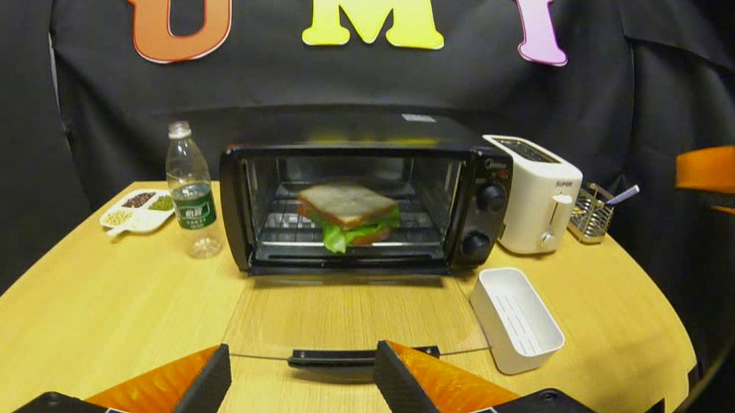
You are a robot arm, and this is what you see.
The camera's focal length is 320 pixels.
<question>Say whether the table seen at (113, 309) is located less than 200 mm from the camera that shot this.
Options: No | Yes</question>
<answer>No</answer>
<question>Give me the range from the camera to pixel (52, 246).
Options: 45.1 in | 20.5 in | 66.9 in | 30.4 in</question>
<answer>20.5 in</answer>
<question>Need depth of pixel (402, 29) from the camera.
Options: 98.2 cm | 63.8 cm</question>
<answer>63.8 cm</answer>
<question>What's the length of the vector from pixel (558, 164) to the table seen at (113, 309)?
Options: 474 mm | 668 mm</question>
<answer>668 mm</answer>
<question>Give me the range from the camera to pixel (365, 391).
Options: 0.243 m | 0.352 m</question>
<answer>0.243 m</answer>
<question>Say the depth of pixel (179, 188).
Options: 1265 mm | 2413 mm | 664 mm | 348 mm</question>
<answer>348 mm</answer>
